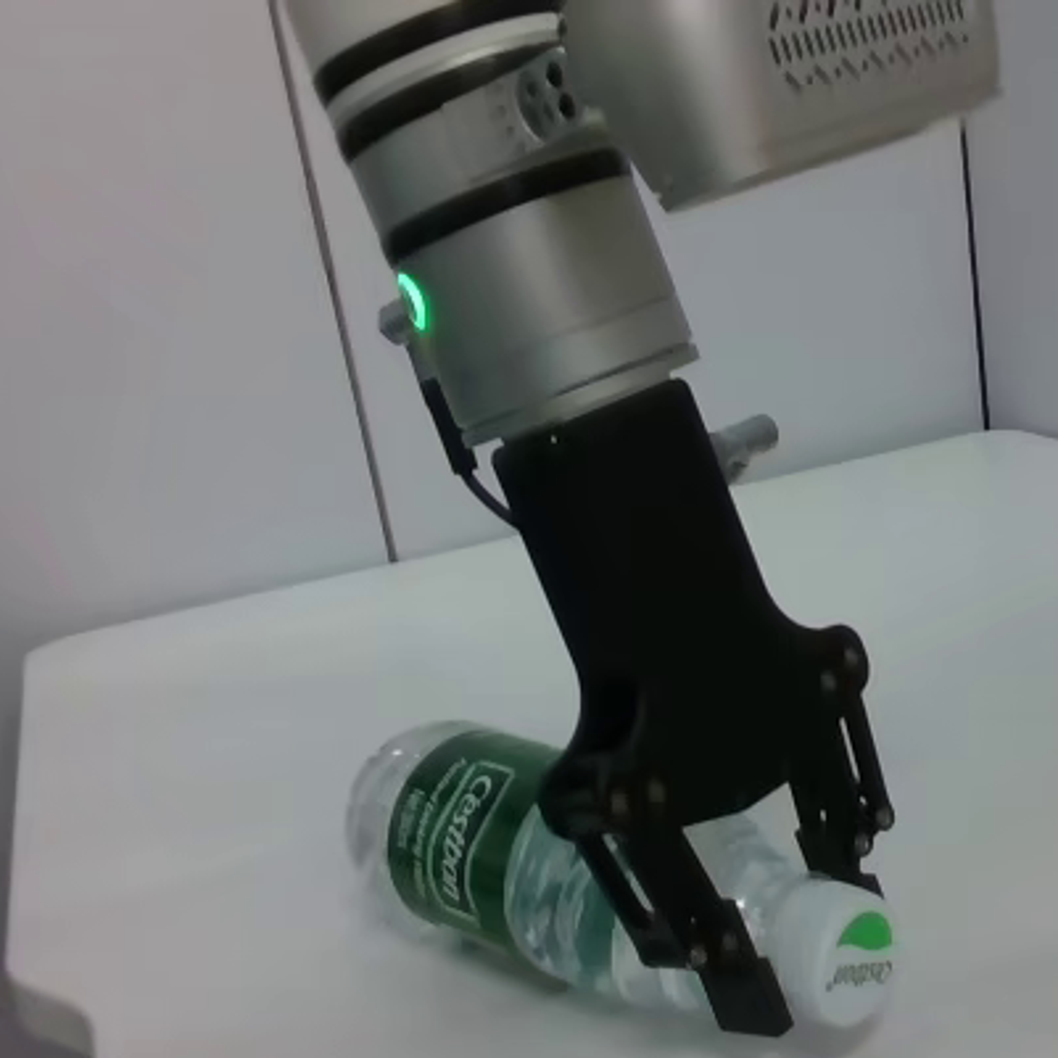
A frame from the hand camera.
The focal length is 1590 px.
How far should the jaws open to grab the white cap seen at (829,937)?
My estimate is 3.1cm.

